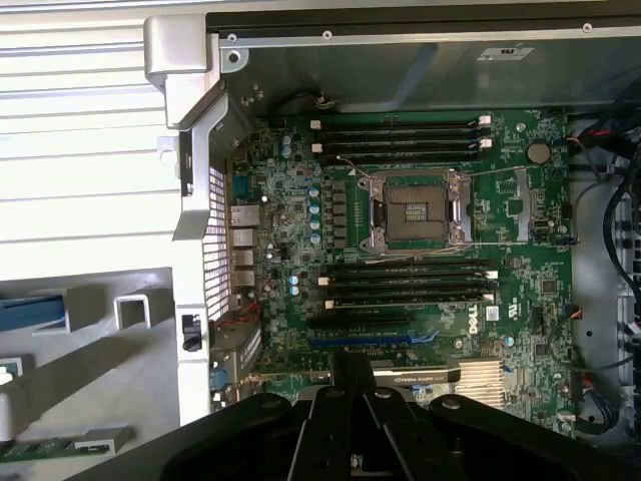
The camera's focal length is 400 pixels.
What depth would a depth sensor at the camera report for the point at (563, 409)? Measure in centimeters.
36.2
Not the pixel distance, the real one: how far is the point at (238, 199) from the point at (199, 442)? Measure in centimeters.
27.9
Which sits in front relative to the camera, the point at (199, 442) or the point at (512, 210)?
point at (199, 442)
From this vantage point, how far off is the point at (210, 349)? Measure in centimeters.
21.2
Is the gap between the camera and the point at (394, 404) smaller than 4.9 centimetres? Return a boolean.
false
the camera and the point at (238, 199) more than 50 centimetres apart? Return a boolean.
false
How far into the scene is the point at (278, 51), counting from the camera? Measure in centimeters.
21.4
